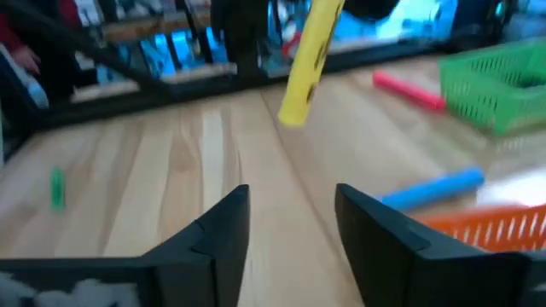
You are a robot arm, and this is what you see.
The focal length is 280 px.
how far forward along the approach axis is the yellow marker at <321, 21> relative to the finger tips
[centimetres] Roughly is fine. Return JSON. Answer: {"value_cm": 3}
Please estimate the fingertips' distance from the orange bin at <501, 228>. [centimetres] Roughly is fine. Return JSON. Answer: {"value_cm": 14}
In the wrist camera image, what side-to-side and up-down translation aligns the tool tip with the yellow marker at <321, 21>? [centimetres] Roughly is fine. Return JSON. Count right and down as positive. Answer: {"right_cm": 1, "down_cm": -7}
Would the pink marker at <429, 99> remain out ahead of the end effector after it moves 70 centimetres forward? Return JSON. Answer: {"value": false}
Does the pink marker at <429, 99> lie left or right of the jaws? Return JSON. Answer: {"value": "right"}
